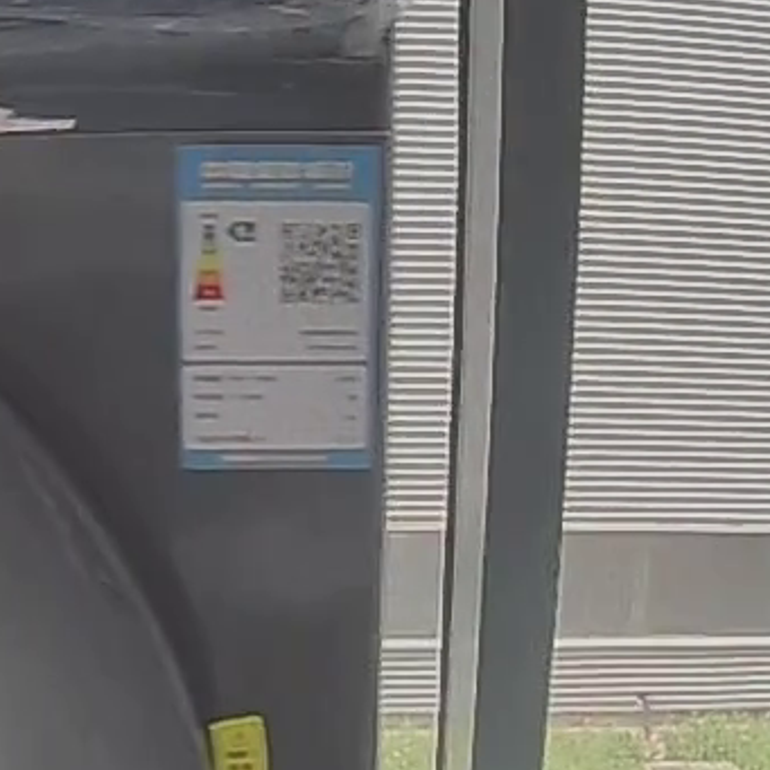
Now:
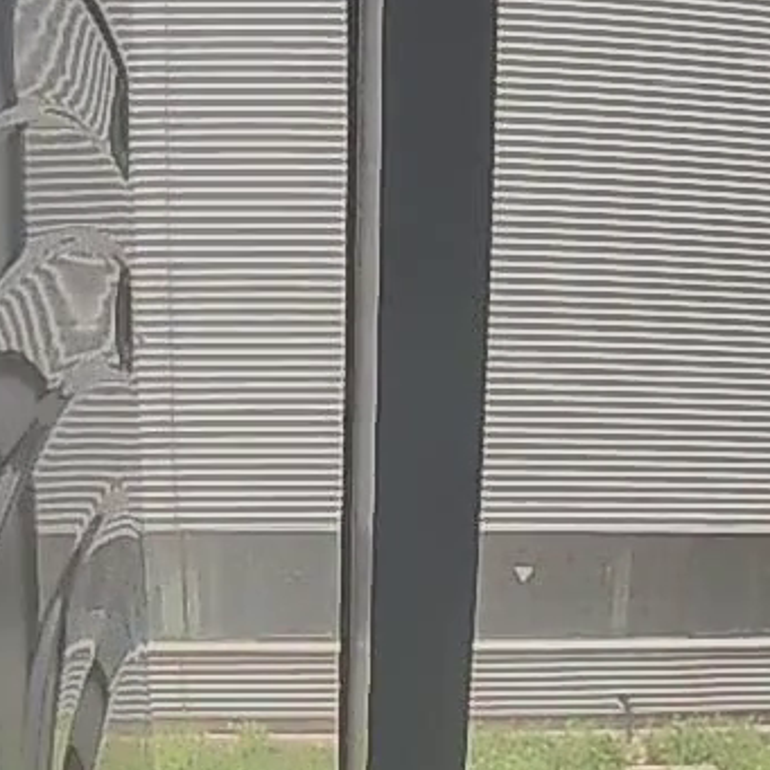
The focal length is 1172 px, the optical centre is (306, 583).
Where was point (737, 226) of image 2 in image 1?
[760, 231]
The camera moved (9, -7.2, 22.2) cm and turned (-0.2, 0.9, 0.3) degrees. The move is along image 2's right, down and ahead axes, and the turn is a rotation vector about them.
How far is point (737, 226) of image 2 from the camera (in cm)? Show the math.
Same point in image 1: (760, 231)
Lens distortion: too large to triangulate
Depth ≈ 79.8 cm
